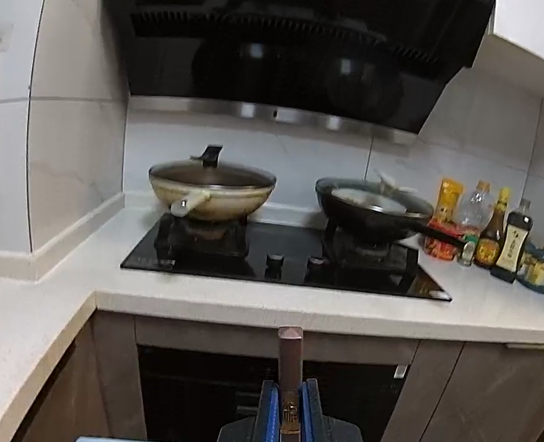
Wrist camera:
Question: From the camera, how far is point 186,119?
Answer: 45.6 in.

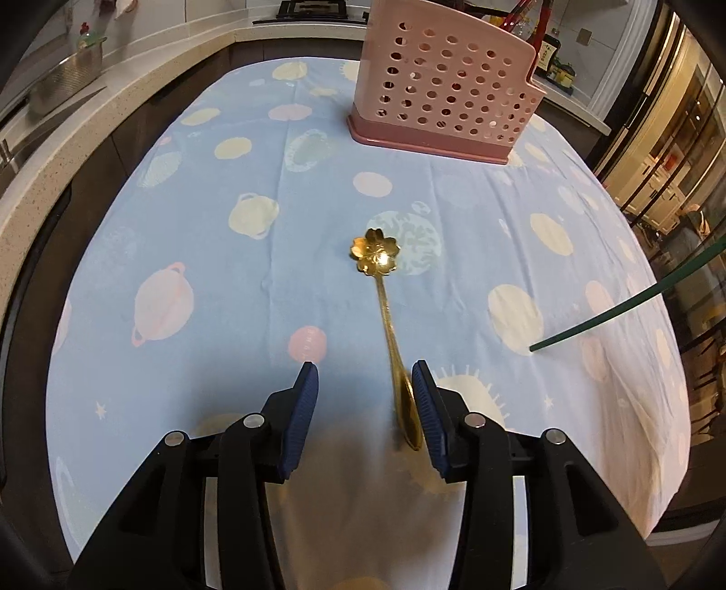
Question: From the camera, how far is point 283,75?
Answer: 11.7 in.

